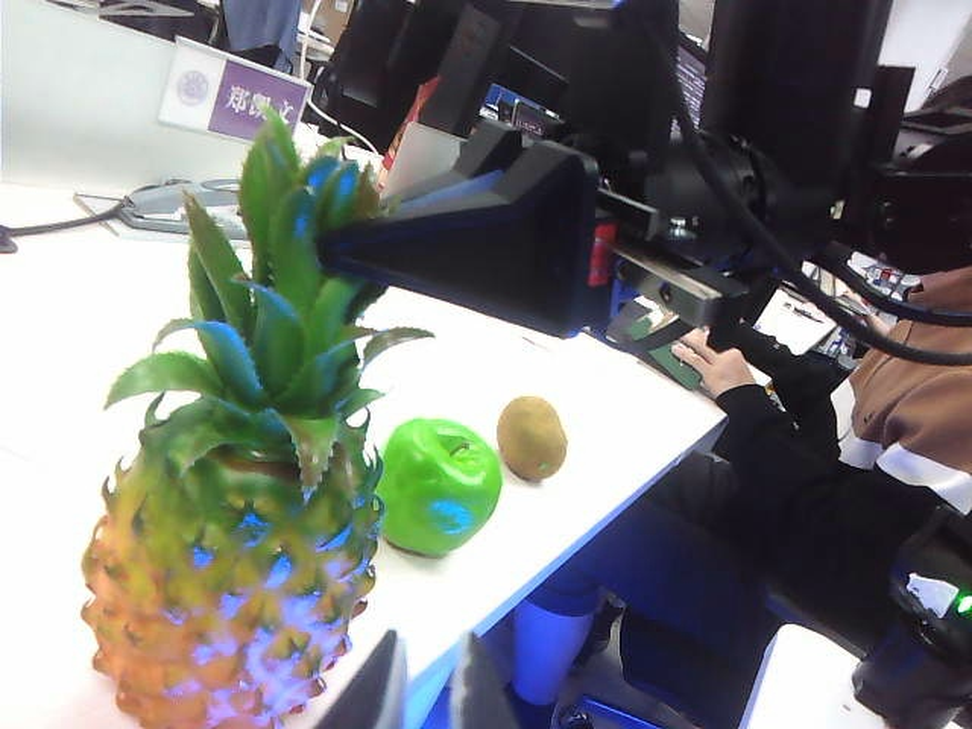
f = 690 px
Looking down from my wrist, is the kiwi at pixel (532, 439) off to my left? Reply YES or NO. NO
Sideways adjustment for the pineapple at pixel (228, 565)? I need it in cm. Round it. Estimate: 7 centimeters to the left.
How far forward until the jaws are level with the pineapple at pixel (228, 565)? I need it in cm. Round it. About 9 centimeters along the axis.
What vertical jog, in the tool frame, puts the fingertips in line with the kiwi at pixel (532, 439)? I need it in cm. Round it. Go 23 centimeters down.
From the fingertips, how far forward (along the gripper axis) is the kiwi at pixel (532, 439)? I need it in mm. Approximately 375 millimeters.
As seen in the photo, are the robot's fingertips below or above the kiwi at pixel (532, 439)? In the photo, the robot's fingertips are below the kiwi at pixel (532, 439).
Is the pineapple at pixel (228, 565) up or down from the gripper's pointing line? Shift down.
